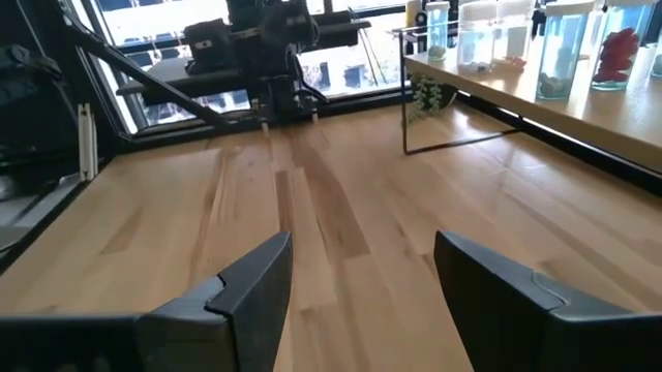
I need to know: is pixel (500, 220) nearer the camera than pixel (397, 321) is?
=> no
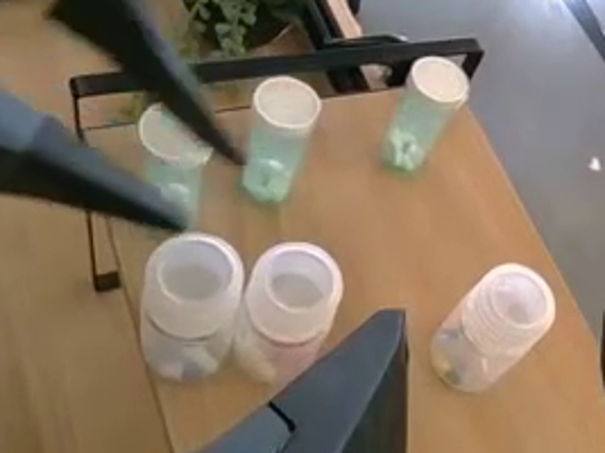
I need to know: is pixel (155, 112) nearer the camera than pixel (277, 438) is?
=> no
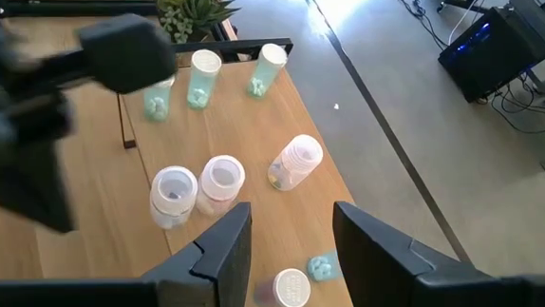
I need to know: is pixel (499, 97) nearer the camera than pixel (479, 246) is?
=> no
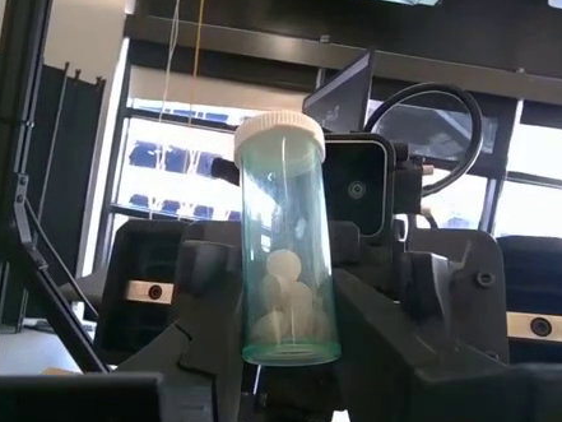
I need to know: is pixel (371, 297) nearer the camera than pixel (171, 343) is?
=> no
